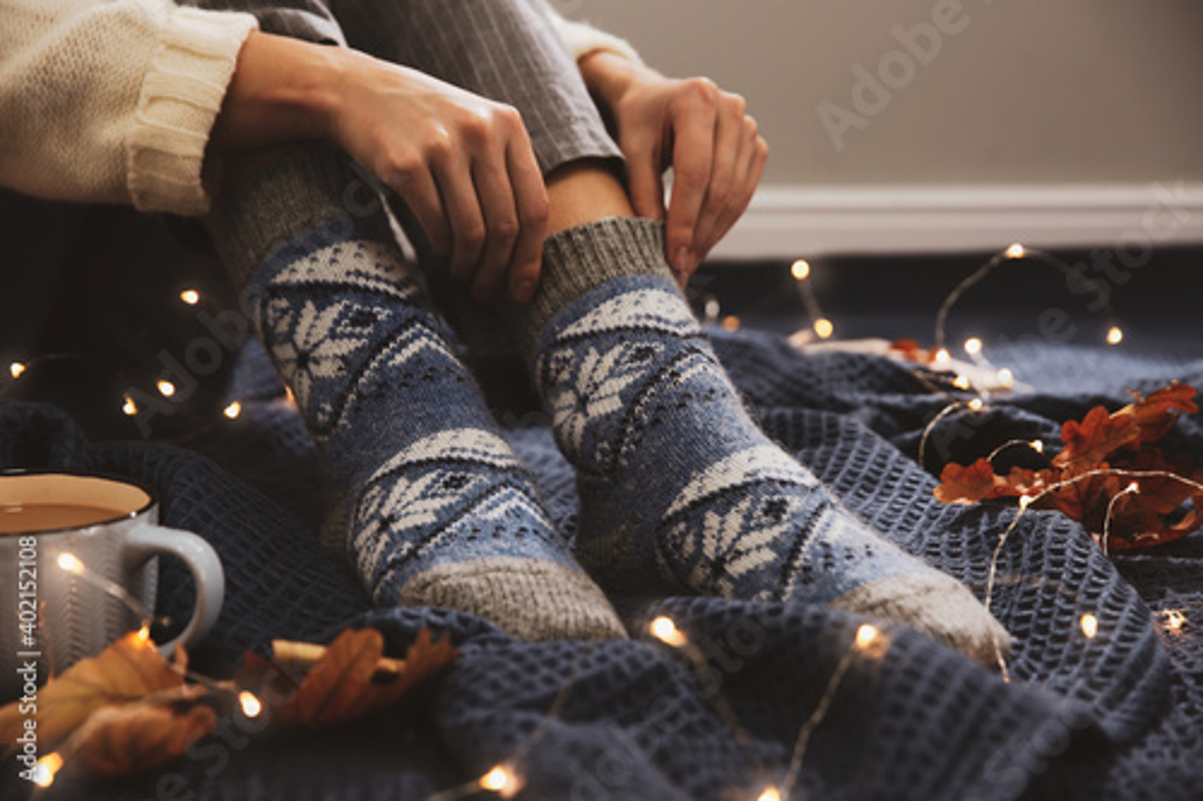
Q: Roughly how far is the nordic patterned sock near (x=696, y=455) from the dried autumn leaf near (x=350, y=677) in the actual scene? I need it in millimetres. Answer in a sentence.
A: The distance separating the nordic patterned sock near (x=696, y=455) and the dried autumn leaf near (x=350, y=677) is roughly 225mm.
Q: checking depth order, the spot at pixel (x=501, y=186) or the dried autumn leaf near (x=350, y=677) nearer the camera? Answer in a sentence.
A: Of the spot at pixel (x=501, y=186) and the dried autumn leaf near (x=350, y=677), the camera is closer to the dried autumn leaf near (x=350, y=677).
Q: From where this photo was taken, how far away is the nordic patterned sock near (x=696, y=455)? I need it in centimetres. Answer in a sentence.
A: The nordic patterned sock near (x=696, y=455) lies at roughly 89.4cm from the camera.
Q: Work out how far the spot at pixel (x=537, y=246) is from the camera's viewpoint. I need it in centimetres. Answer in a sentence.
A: The spot at pixel (x=537, y=246) lies at roughly 92.7cm from the camera.
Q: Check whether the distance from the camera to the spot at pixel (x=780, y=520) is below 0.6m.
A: No.
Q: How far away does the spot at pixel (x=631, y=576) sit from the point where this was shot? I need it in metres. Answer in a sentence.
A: From where the picture was taken, the spot at pixel (x=631, y=576) is about 0.936m away.
